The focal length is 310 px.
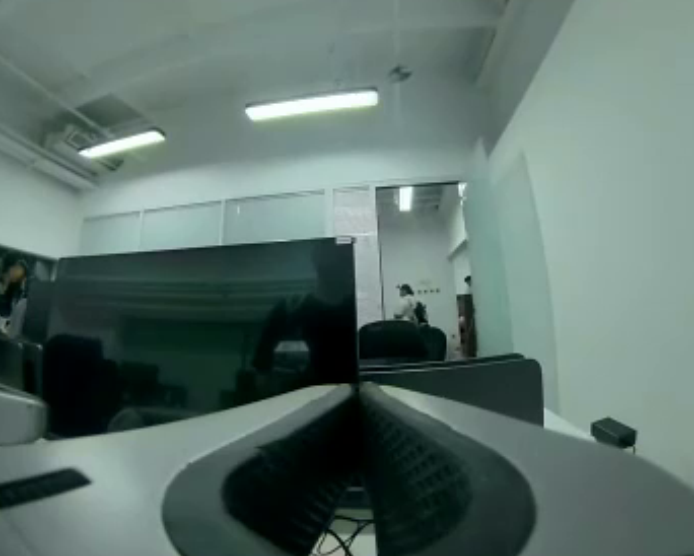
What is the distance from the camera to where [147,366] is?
1.503 feet

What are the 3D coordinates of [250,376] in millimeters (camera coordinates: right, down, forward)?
(-139, 145, 437)

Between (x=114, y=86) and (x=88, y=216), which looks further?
(x=88, y=216)

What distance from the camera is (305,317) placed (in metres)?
0.445

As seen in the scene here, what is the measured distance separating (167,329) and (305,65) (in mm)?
3625

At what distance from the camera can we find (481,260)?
2.705 m

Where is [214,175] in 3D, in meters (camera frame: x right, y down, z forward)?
(-1.706, -1.266, 3.593)

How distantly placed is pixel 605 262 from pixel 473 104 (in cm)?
293.5

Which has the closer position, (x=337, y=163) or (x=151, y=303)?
(x=151, y=303)

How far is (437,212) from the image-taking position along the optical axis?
3.489m

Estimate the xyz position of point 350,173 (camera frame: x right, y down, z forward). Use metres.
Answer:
(0.032, -1.208, 3.419)

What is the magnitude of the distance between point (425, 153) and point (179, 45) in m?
3.088

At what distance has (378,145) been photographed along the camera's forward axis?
3.427 metres

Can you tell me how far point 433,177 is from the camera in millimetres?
3311

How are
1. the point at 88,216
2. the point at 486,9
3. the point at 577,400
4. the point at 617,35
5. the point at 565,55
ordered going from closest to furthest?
the point at 617,35
the point at 565,55
the point at 577,400
the point at 486,9
the point at 88,216

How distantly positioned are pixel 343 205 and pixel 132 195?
3.019m

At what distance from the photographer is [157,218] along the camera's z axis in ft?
11.974

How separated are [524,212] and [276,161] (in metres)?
2.796

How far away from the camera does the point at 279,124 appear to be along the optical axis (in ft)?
11.723

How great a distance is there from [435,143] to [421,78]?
3.385 feet

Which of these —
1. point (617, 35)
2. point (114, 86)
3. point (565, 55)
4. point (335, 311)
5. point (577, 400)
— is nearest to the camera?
point (335, 311)

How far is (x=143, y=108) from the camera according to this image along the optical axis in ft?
11.175

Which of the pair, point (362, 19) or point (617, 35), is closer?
point (617, 35)
